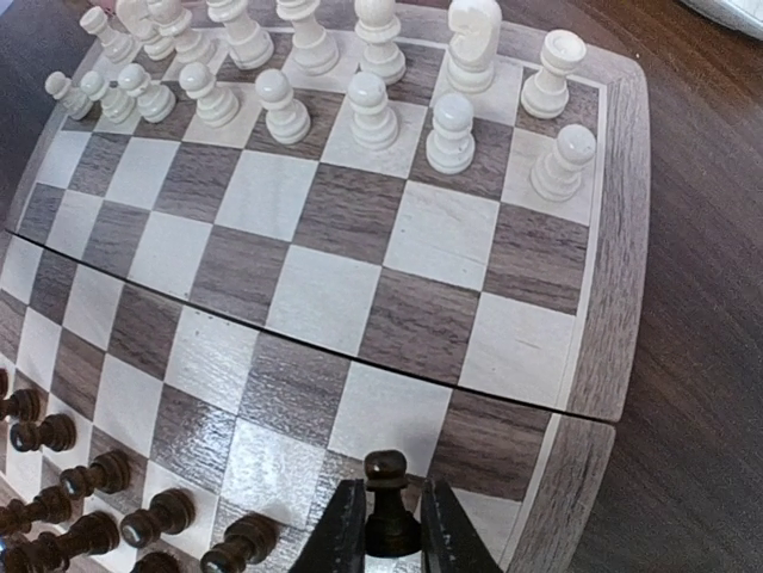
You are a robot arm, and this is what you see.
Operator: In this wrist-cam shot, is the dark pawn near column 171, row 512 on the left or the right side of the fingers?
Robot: Left
